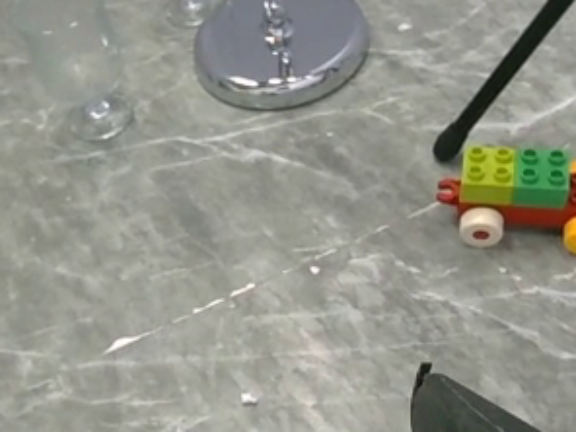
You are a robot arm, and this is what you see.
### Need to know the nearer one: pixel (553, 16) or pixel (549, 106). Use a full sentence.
Comparing pixel (553, 16) with pixel (549, 106), the nearer to the camera is pixel (553, 16).

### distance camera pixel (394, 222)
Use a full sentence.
Along the camera's viewing axis, pixel (394, 222) is 54.4 cm out.

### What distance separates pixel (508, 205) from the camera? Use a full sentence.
The estimated depth of pixel (508, 205) from the camera is 50.6 cm.

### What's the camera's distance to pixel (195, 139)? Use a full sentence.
Measured from the camera, pixel (195, 139) is 61.9 cm away.

